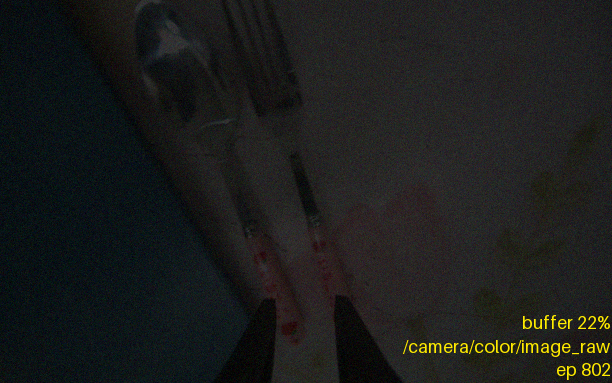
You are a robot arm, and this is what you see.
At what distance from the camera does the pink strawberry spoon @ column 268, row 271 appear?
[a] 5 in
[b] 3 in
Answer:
a
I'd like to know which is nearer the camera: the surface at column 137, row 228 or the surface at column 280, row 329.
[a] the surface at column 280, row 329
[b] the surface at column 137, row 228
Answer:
b
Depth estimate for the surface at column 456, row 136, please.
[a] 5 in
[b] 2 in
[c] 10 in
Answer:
a
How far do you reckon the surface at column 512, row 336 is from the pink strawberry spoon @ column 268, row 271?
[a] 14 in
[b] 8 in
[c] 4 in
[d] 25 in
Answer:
b
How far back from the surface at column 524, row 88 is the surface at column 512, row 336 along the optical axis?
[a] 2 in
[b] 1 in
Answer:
a
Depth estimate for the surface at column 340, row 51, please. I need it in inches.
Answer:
4 in
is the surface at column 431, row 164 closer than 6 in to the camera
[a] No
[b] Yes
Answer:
b
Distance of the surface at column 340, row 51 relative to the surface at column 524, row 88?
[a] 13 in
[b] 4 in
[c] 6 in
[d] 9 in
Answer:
b
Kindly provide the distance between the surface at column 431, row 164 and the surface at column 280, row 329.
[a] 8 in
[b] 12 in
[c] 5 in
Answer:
c
